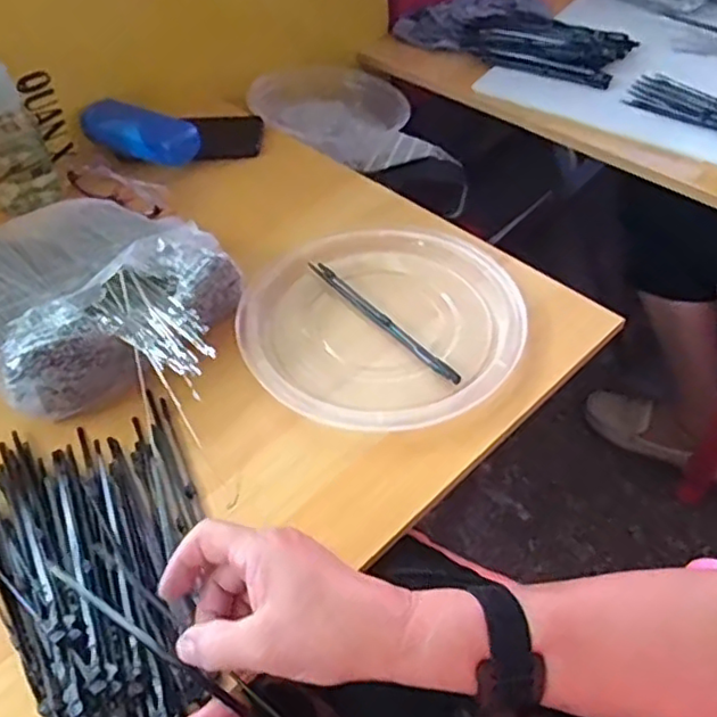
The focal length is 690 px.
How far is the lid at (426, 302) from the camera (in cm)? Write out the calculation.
Opposite edges: (236, 329), (528, 329)
Physical size ≈ 24.7 cm
Size in the image = 528 - 236 = 292 px
Distance from the camera = focal length · physical size / size in the image = 690 · 24.7 / 292 = 58.4 cm
